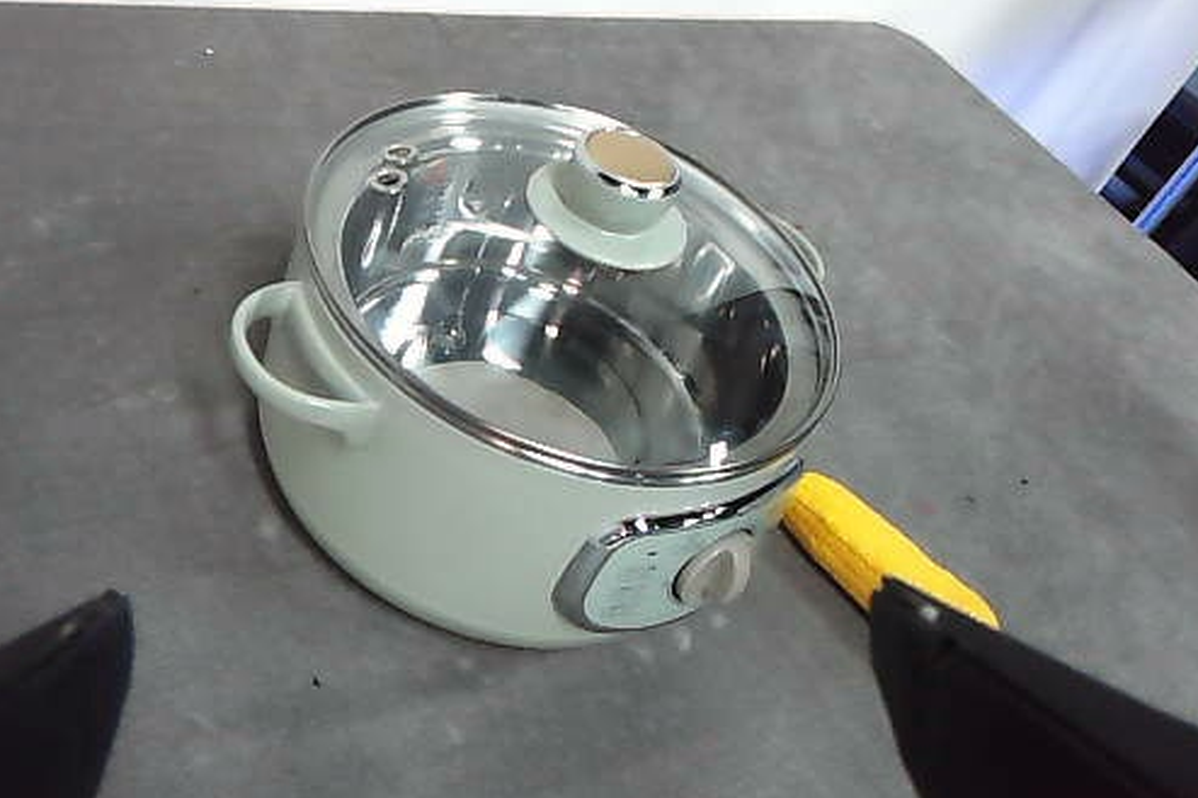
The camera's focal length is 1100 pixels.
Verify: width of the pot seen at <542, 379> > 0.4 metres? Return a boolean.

False

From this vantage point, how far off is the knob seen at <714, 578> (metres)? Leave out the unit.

0.440

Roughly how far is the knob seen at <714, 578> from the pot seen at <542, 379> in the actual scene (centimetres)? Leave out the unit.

18.9

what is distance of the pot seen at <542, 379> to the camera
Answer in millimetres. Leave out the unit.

598

